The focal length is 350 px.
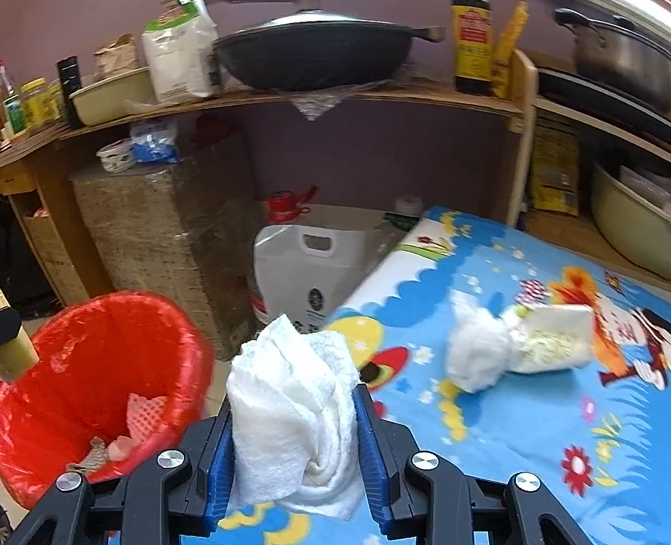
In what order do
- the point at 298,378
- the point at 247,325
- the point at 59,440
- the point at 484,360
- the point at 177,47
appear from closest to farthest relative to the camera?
the point at 298,378, the point at 484,360, the point at 59,440, the point at 177,47, the point at 247,325

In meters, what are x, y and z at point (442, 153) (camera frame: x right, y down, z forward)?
(0.242, -0.270, 0.721)

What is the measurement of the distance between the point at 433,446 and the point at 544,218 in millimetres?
474

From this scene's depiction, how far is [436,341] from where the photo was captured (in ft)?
0.932

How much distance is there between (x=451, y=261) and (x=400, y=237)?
0.319 meters

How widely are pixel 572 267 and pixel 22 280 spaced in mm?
1598

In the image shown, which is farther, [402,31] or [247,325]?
[247,325]

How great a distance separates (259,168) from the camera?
875 millimetres

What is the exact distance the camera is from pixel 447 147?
2.326 ft

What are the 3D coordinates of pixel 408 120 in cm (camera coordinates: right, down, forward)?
(16.5, -33.6, 70.2)

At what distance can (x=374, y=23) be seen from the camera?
380mm

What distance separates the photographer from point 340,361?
122mm

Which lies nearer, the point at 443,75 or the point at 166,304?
the point at 166,304

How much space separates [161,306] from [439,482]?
346mm

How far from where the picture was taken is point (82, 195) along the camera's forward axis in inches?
27.74

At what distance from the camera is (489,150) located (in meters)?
0.681

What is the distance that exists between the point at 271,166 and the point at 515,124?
2.077 ft

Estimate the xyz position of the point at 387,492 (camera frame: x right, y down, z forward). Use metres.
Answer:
(0.013, 0.047, 0.064)

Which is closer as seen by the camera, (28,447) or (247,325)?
(28,447)

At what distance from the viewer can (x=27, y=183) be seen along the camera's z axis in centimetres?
61.4

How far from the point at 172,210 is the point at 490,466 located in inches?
26.84

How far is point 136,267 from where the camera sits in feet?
2.578

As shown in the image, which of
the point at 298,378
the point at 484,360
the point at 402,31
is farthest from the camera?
the point at 402,31
